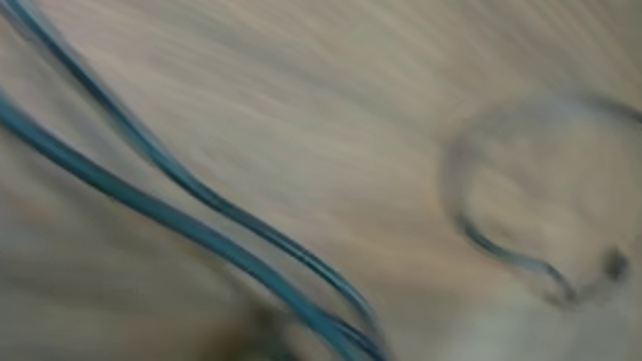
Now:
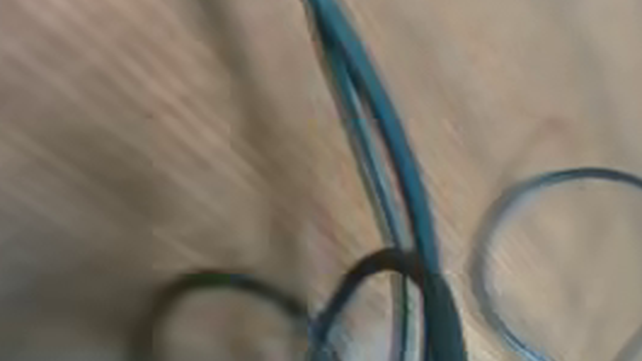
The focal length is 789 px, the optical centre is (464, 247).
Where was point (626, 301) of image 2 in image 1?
[601, 166]
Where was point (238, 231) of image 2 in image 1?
[245, 267]
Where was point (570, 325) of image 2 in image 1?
[553, 209]
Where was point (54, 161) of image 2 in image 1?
[99, 282]
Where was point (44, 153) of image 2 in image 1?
[91, 281]
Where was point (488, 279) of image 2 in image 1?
[462, 208]
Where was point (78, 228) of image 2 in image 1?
[134, 318]
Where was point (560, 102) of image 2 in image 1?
[474, 39]
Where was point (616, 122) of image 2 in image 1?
[534, 26]
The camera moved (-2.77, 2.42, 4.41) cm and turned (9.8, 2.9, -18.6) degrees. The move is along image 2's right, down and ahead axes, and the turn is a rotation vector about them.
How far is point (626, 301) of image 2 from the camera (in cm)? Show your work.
Same point in image 1: (601, 166)
Lens distortion: small
Corrected for the turn = (601, 166) rotated by (-9.8, -2.9, 18.6) degrees = (558, 340)
Disparity in x = 558 − 626 = -68 px
Pixels from centre = 558 − 464 = 94 px
Depth = (focal length × move right − pixels from centre × move ahead) / disparity = (789 × (-2.77) − 94 × 4.41) / (-68) = (-2185.53 − 414.54) / (-68) = -2600.07 / (-68) = 38.2 cm
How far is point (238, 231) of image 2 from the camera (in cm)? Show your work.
Same point in image 1: (245, 267)
Lens distortion: small
Corrected for the turn = (245, 267) rotated by (-9.8, -2.9, 18.6) degrees = (182, 323)
Disparity in y = 323 − 231 = 92 px
Pixels from centre = 323 − 247 = 76 px
Depth = (focal length × move down − pixels from centre × move ahead) / disparity = (789 × 2.42 − 76 × 4.41) / 92 = (1909.38 − 335.16) / 92 = 1574.22 / 92 = 17.1 cm
